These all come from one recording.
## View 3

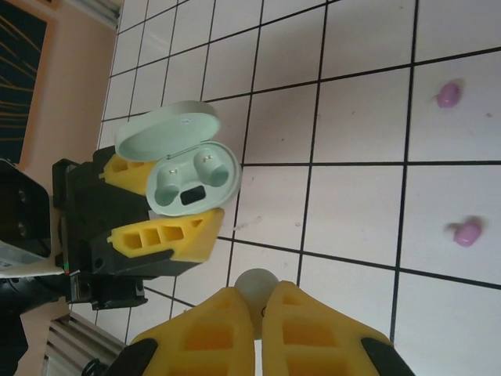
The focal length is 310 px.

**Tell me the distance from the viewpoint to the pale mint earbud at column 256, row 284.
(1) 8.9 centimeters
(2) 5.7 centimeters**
(1) 8.9 centimeters

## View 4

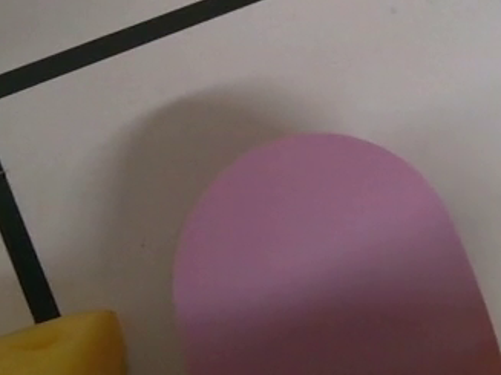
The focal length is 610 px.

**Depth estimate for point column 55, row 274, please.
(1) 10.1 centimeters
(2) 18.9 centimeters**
(1) 10.1 centimeters

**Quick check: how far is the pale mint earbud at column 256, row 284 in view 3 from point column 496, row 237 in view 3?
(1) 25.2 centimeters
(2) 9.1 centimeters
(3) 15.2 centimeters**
(1) 25.2 centimeters

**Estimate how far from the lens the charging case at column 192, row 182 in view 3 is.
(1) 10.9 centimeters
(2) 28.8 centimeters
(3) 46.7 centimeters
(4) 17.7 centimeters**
(4) 17.7 centimeters

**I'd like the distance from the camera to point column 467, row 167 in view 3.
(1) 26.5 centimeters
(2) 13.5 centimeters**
(1) 26.5 centimeters

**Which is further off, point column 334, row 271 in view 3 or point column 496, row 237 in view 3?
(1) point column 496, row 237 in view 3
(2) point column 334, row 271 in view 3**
(2) point column 334, row 271 in view 3

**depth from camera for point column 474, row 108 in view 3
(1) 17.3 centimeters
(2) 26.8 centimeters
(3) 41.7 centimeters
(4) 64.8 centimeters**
(2) 26.8 centimeters

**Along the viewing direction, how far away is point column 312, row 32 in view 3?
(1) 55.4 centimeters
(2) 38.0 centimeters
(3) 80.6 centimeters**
(2) 38.0 centimeters

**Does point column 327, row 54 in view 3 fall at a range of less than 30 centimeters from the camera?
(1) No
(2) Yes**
(1) No

